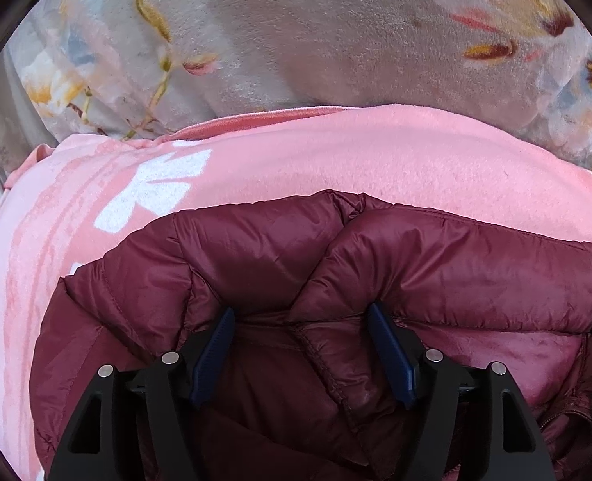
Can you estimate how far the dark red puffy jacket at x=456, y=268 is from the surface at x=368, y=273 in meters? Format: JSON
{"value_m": 0.04}
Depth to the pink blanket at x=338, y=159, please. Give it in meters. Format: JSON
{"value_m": 0.15}
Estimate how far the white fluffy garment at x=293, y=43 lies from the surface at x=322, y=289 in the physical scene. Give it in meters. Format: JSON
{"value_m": null}
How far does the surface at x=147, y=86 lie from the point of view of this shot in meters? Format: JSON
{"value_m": 0.19}
